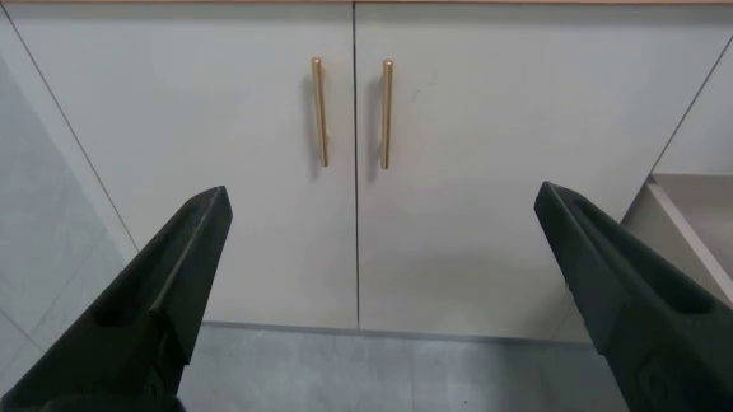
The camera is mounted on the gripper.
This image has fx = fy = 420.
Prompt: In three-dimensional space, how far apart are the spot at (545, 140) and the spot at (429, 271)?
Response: 298 mm

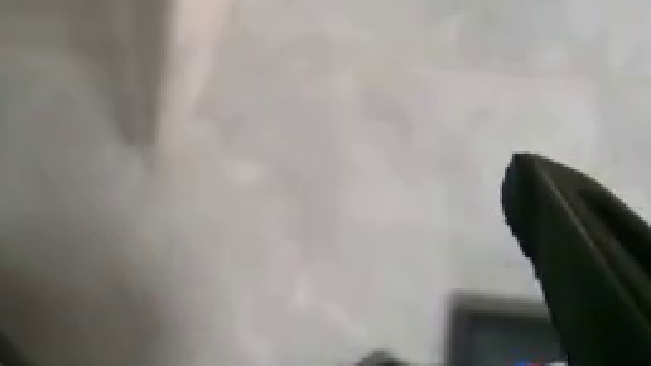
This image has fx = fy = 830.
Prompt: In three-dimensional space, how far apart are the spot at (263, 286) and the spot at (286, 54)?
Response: 232 mm

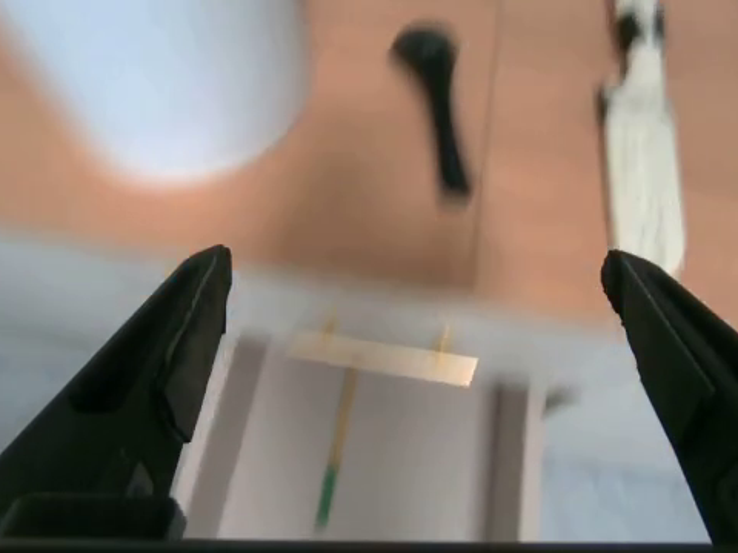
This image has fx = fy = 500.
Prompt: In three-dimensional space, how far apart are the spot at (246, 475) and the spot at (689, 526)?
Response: 832 mm

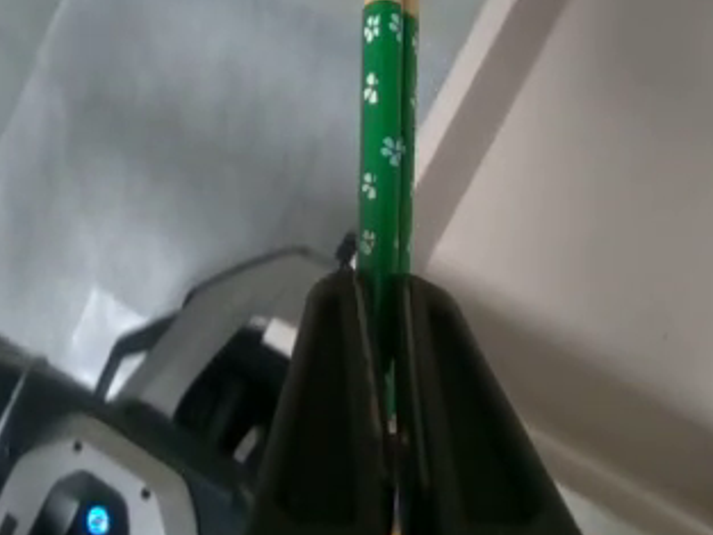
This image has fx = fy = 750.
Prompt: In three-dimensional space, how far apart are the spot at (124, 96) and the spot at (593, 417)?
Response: 901 mm

